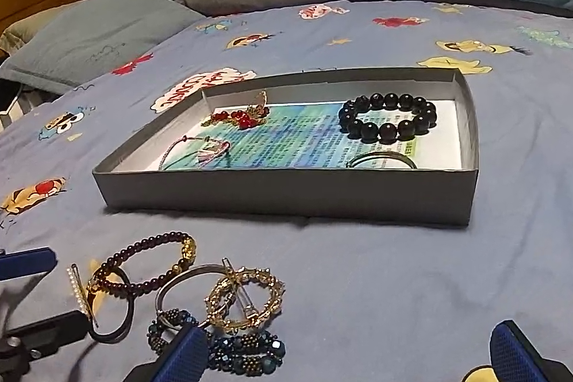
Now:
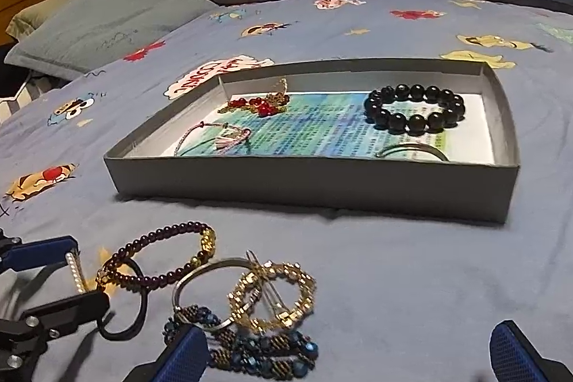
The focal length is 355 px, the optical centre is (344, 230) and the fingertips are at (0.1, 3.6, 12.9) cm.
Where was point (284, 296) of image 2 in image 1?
[255, 299]
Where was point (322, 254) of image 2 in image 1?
[293, 259]
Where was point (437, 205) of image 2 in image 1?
[402, 211]
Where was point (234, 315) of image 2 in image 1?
[209, 316]
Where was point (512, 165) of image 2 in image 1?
[472, 169]
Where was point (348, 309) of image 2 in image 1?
[314, 310]
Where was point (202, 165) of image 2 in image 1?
[184, 178]
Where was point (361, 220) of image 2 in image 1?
[330, 227]
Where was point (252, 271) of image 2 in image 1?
[226, 276]
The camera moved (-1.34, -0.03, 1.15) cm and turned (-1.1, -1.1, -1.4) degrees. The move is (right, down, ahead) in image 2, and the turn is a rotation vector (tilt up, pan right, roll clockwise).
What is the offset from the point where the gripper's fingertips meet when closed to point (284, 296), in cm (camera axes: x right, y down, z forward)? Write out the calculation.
Match in image 1: (255, 299)
Lens distortion: too large to triangulate
Estimated depth: about 15.8 cm
Right of the camera = (x - centre x) * depth / focal length = (284 - 344) * 15.8 / 355 = -2.7 cm
Down from the camera = (y - centre y) * depth / focal length = (296 - 230) * 15.8 / 355 = 2.9 cm
Offset = (right, down, depth) - fingertips = (-2.7, 2.9, 15.8) - (0.1, 3.6, 12.9) = (-2.8, -0.7, 2.9) cm
Would the fingertips close on that exact spot? no
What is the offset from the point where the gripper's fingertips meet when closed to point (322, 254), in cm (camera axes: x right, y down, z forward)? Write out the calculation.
Match in image 1: (293, 259)
Lens distortion: small
With the camera's turn undone = (293, 259) rotated by (1.1, 1.1, 1.4) degrees = (299, 251)
Parallax in x = 299 - 322 = -23 px
Pixels from centre = 299 - 344 = -45 px
Depth = (focal length * move right - pixels from centre * move ahead) / parallax = (355 * (-1.34) - (-45) * 1.15) / (-23) = (-475.7 - (-51.75)) / (-23) = -423.95 / (-23) = 18.4 cm
Right of the camera = (x - centre x) * depth / focal length = (322 - 344) * 18.4 / 355 = -1.1 cm
Down from the camera = (y - centre y) * depth / focal length = (254 - 230) * 18.4 / 355 = 1.2 cm
Offset = (right, down, depth) - fingertips = (-1.1, 1.2, 18.4) - (0.1, 3.6, 12.9) = (-1.2, -2.4, 5.5) cm
Would the fingertips close on that exact spot? no
